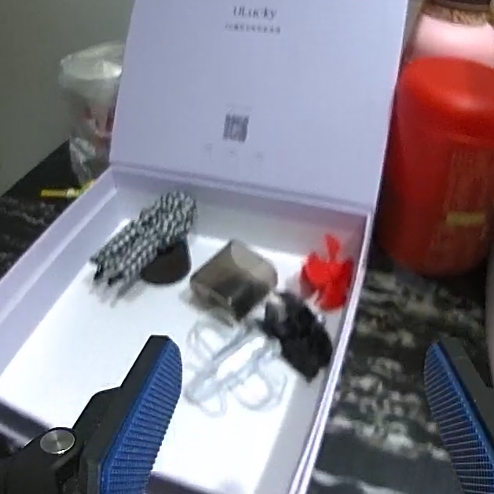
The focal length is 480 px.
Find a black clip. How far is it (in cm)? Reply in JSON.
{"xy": [298, 336], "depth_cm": 29.9}
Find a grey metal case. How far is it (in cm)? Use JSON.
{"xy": [232, 281], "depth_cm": 32.1}
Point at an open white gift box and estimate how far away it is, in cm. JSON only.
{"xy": [314, 434], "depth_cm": 21.4}
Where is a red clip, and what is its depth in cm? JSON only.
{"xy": [326, 281], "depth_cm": 33.8}
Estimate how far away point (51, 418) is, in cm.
26.2
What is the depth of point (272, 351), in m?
0.30
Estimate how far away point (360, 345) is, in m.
0.33
